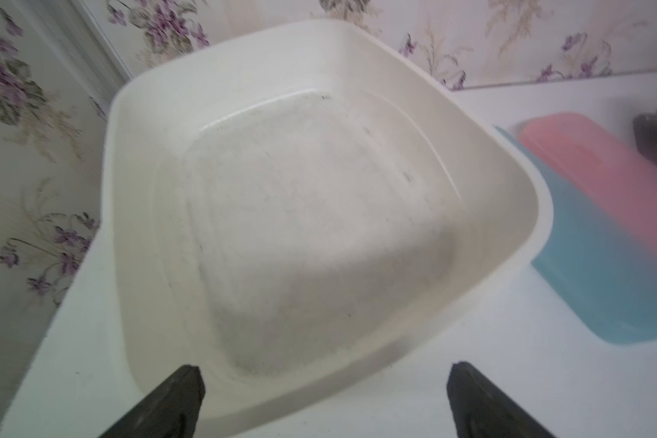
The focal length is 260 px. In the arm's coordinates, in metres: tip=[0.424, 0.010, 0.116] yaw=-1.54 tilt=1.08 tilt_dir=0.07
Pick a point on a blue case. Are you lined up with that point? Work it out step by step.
Blue case: pixel (627, 294)
Going straight down, the gripper lands at: (340, 398)
Error right in the picture ≈ 0.213 m
Error up in the picture ≈ 0.057 m
Picture right, in the arm's axes = (cos(yaw), sin(yaw)) = (cos(-1.54), sin(-1.54)) = (0.031, -1.000)
Picture up, in the arm's axes = (-sin(yaw), cos(yaw)) = (1.000, 0.031)
Move = error right × picture right + error up × picture up = 0.213 × (0.031, -1.000) + 0.057 × (1.000, 0.031) = (0.064, -0.211) m
Goal = tip + move = (0.424, 0.010) + (0.064, -0.211) = (0.488, -0.201) m
Distance to move = √(0.064² + (-0.211)²) = 0.220 m
Lined up (within 0.02 m)? 0.220 ≥ 0.02, so no
